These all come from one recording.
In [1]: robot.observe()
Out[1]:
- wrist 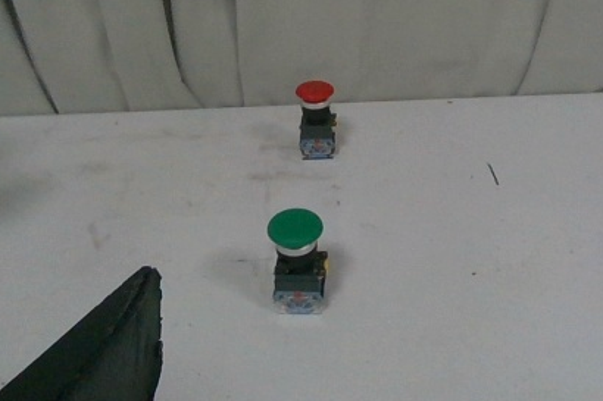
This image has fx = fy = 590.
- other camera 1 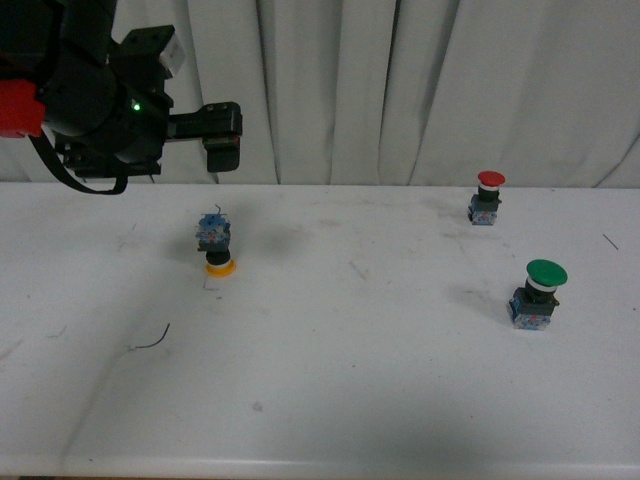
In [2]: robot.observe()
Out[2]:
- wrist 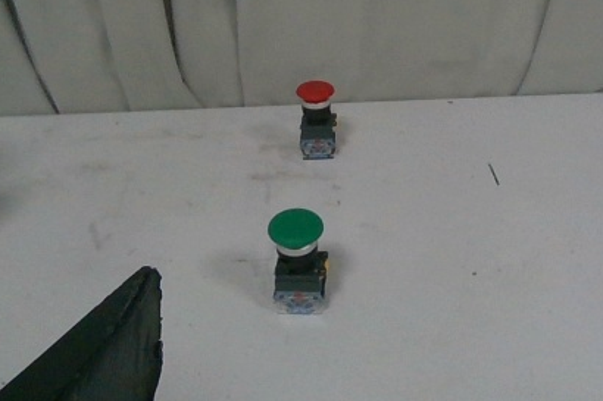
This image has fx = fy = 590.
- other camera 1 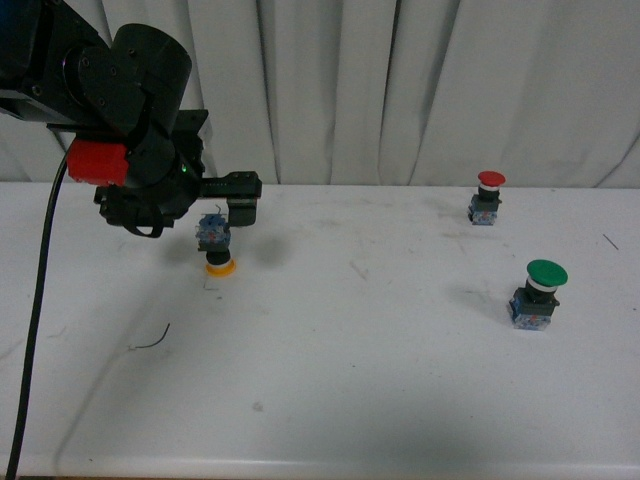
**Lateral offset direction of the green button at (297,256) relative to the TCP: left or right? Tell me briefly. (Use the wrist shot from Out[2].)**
Relative to the gripper, the green button at (297,256) is on the left.

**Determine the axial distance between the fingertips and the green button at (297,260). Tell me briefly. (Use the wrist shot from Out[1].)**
The approach-axis offset between the TCP and the green button at (297,260) is 9.0 inches.

